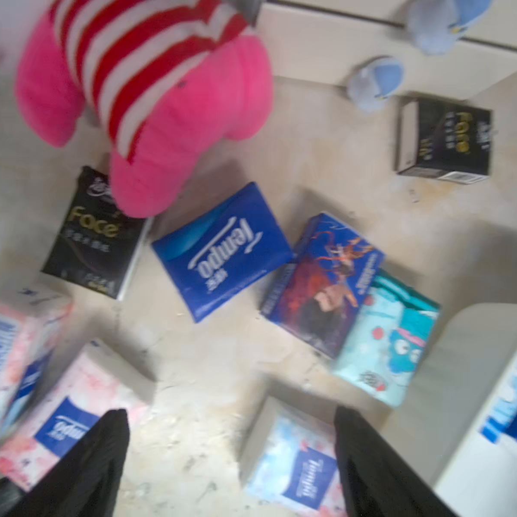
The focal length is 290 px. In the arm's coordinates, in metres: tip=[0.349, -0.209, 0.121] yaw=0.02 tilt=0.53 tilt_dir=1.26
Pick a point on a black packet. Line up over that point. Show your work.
Black packet: pixel (99, 243)
Where the gripper would land: (209, 342)
Error right in the picture ~ -0.065 m
Error up in the picture ~ 0.062 m
Picture right, in the arm's axes = (cos(yaw), sin(yaw)) = (cos(0.02), sin(0.02)) = (1.000, 0.020)
Picture up, in the arm's axes = (-sin(yaw), cos(yaw)) = (-0.020, 1.000)
Move = error right * picture right + error up * picture up = -0.065 * (1.000, 0.020) + 0.062 * (-0.020, 1.000) = (-0.066, 0.061) m
Target = tip + move = (0.349, -0.209) + (-0.066, 0.061) = (0.283, -0.148) m
Length of the move = sqrt((-0.066)**2 + 0.061**2) = 0.090 m
Already lined up (within 0.02 m)? 0.090 >= 0.02, so no
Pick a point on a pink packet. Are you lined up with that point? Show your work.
Pink packet: pixel (101, 384)
Where the gripper would land: (209, 342)
Error right in the picture ~ -0.062 m
Error up in the picture ~ -0.012 m
Picture right, in the arm's axes = (cos(yaw), sin(yaw)) = (cos(0.02), sin(0.02)) = (1.000, 0.020)
Picture up, in the arm's axes = (-sin(yaw), cos(yaw)) = (-0.020, 1.000)
Move = error right * picture right + error up * picture up = -0.062 * (1.000, 0.020) + (-0.012) * (-0.020, 1.000) = (-0.062, -0.013) m
Target = tip + move = (0.349, -0.209) + (-0.062, -0.013) = (0.287, -0.222) m
Length of the move = sqrt((-0.062)**2 + (-0.013)**2) = 0.063 m
Lined up (within 0.02 m)? 0.063 >= 0.02, so no
